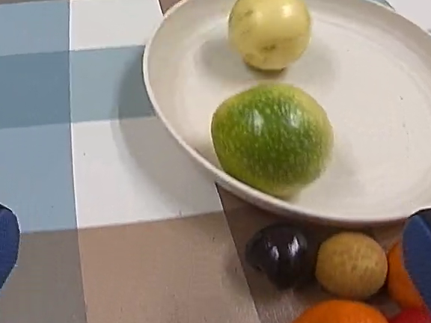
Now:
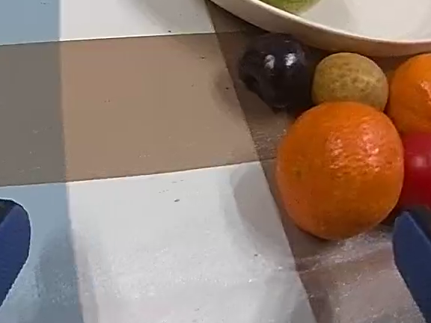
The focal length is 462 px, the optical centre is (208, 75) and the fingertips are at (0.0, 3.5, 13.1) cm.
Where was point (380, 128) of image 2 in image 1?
out of view
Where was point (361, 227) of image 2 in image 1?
out of view
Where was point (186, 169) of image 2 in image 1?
out of view
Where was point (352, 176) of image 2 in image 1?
out of view
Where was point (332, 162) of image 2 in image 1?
out of view
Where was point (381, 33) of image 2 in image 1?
[382, 204]
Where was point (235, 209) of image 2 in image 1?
out of view
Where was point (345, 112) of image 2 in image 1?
[339, 317]
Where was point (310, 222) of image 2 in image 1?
out of view
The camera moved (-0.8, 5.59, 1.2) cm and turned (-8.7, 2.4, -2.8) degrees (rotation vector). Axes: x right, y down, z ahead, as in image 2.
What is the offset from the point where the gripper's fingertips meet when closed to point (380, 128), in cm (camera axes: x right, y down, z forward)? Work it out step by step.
In image 1: out of view, so can't triangulate
Depth by eye: about 14.8 cm
Right of the camera: about 5.8 cm
Down from the camera: about 1.8 cm
Offset = (right, down, depth) - fingertips = (5.8, 1.8, 14.8) - (0.0, 3.5, 13.1) = (5.8, -1.7, 1.7) cm
Would closing now pinch that exact spot? no
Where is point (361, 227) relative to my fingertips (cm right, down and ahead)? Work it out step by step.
In image 1: out of view, so can't triangulate
Depth by eye: about 14.3 cm
Right of the camera: about 5.1 cm
Down from the camera: about 5.1 cm
Offset = (right, down, depth) - fingertips = (5.1, 5.1, 14.3) - (0.0, 3.5, 13.1) = (5.1, 1.6, 1.2) cm
Would closing now pinch that exact spot? no
